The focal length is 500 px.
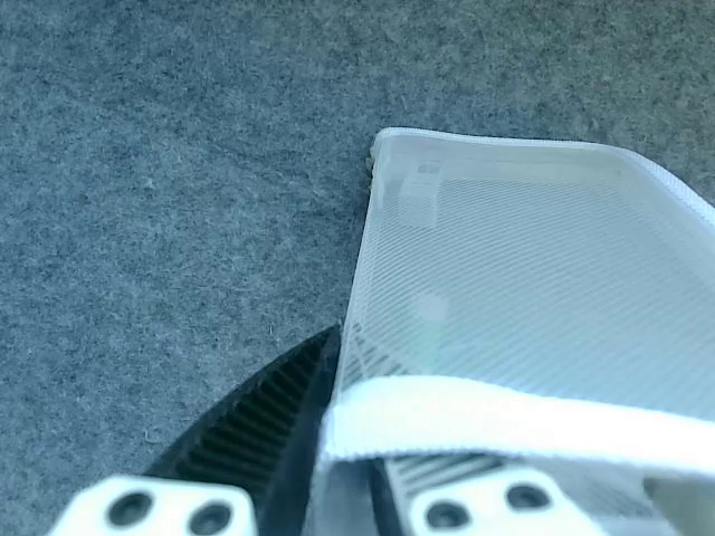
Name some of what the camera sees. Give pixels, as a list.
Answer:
- mesh pouch (525,278)

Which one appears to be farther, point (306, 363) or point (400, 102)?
point (400, 102)

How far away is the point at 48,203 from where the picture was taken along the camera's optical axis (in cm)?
26.7

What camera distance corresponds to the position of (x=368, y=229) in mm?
265

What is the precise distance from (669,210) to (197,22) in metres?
0.26

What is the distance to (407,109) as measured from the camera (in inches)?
10.57

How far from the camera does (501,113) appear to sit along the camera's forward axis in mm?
268

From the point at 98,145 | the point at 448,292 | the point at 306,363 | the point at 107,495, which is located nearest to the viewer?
the point at 107,495

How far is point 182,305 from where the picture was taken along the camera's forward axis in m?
0.27

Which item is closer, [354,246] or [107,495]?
[107,495]

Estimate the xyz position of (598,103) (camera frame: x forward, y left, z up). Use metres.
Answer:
(0.269, -0.128, 0.087)

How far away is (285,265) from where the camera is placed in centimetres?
26.6

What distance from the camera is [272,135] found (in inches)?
10.56

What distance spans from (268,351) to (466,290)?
106 millimetres

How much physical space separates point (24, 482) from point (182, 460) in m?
0.24

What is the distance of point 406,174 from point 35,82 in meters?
0.20

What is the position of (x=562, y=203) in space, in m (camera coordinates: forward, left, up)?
(0.256, -0.104, 0.033)

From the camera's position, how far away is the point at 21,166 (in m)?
0.27
